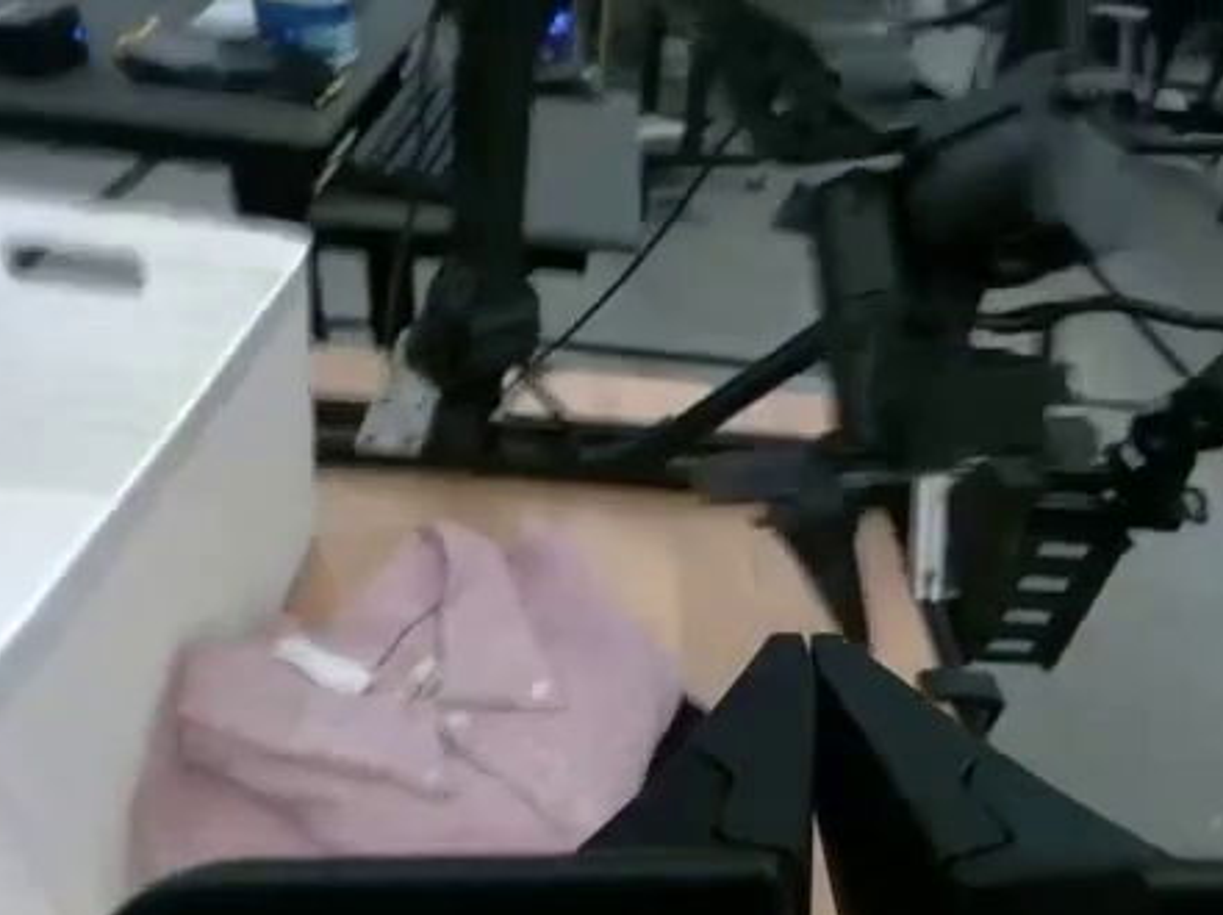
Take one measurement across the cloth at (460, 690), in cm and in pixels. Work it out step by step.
Actual size ≈ 26.6 cm
Edges: (165, 709), (680, 677)
Size in the image = sqrt((680 - 165)^2 + (709 - 677)^2) = 516 px
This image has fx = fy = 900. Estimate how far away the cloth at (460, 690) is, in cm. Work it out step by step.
Distance = focal length * actual size / size in the image = 900 * 26.6 / 516 = 46.4 cm
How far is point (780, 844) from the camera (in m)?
0.06
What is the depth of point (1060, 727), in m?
1.82
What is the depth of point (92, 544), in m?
0.33
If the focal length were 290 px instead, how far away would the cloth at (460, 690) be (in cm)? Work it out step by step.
Distance = focal length * actual size / size in the image = 290 * 26.6 / 516 = 14.9 cm
